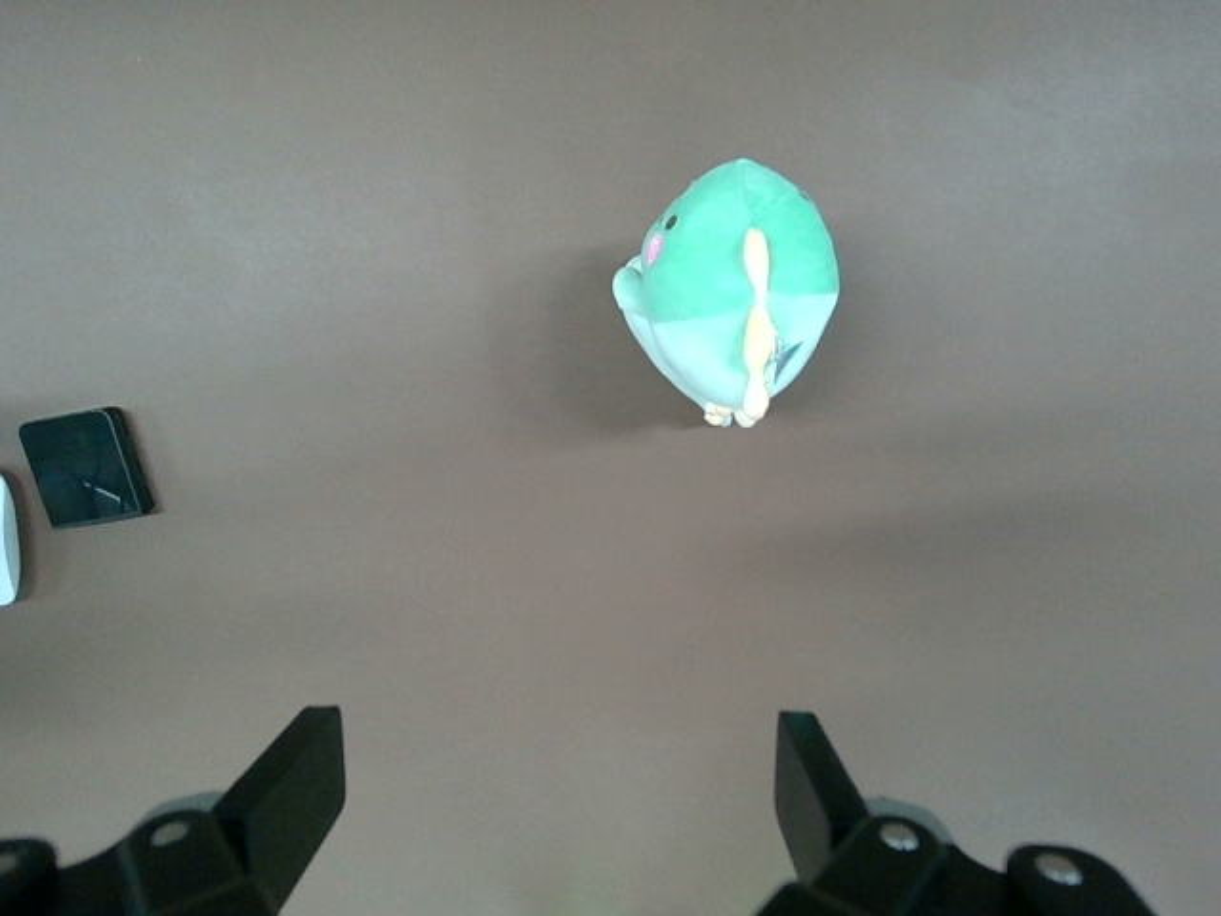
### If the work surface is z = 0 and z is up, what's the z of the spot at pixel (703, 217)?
It's 163 mm up.

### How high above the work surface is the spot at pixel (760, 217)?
Its height is 174 mm.

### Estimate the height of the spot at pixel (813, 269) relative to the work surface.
Its height is 171 mm.

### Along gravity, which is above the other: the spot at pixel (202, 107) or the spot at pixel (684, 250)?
It's the spot at pixel (684, 250).

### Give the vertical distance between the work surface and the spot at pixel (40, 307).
Its height is 0 mm.

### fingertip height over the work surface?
The tips are 402 mm up.

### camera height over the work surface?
The camera is at 550 mm.

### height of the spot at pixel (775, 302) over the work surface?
It's 180 mm up.

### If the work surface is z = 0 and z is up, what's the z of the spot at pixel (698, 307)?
It's 171 mm up.

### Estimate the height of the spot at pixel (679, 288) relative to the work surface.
Its height is 163 mm.

